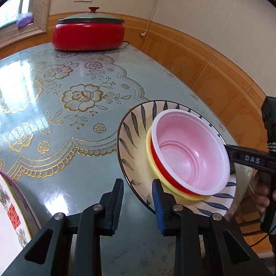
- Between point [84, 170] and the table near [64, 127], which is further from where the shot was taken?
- The table near [64, 127].
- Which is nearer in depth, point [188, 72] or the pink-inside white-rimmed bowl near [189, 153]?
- The pink-inside white-rimmed bowl near [189, 153].
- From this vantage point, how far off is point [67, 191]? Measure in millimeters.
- 133mm.
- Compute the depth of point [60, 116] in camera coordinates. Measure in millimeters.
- 195mm.
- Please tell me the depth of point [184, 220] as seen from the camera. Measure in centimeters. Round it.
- 6cm.
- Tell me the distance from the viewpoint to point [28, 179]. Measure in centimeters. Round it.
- 12cm.
